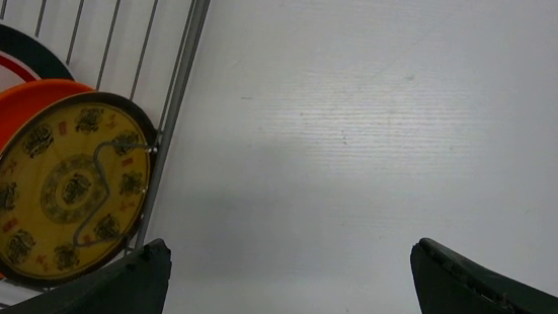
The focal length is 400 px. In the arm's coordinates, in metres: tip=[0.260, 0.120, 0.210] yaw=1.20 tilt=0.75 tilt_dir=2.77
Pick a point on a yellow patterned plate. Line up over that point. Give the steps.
Yellow patterned plate: at (68, 184)
Spot straight below the gripper: (292, 188)
Error right in the picture ≈ -0.164 m
Error up in the picture ≈ 0.013 m
Picture right, in the arm's axes = (cos(yaw), sin(yaw)) = (cos(1.20), sin(1.20)) = (0.362, 0.932)
Picture up, in the arm's axes = (-sin(yaw), cos(yaw)) = (-0.932, 0.362)
Move = error right * picture right + error up * picture up = -0.164 * (0.362, 0.932) + 0.013 * (-0.932, 0.362) = (-0.071, -0.148) m
Goal = tip + move = (0.260, 0.120) + (-0.071, -0.148) = (0.189, -0.028) m
Distance to move = sqrt((-0.071)^2 + (-0.148)^2) = 0.164 m
Lined up before moving (within 0.02 m)? 0.164 >= 0.02, so no
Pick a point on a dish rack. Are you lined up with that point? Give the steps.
Dish rack: at (105, 2)
Spot straight below the gripper: (292, 188)
Error right in the picture ≈ -0.162 m
Error up in the picture ≈ 0.168 m
Picture right, in the arm's axes = (cos(yaw), sin(yaw)) = (cos(1.20), sin(1.20)) = (0.362, 0.932)
Picture up, in the arm's axes = (-sin(yaw), cos(yaw)) = (-0.932, 0.362)
Move = error right * picture right + error up * picture up = -0.162 * (0.362, 0.932) + 0.168 * (-0.932, 0.362) = (-0.215, -0.090) m
Goal = tip + move = (0.260, 0.120) + (-0.215, -0.090) = (0.045, 0.030) m
Distance to move = sqrt((-0.215)^2 + (-0.090)^2) = 0.233 m
Lined up (within 0.02 m)? 0.233 >= 0.02, so no
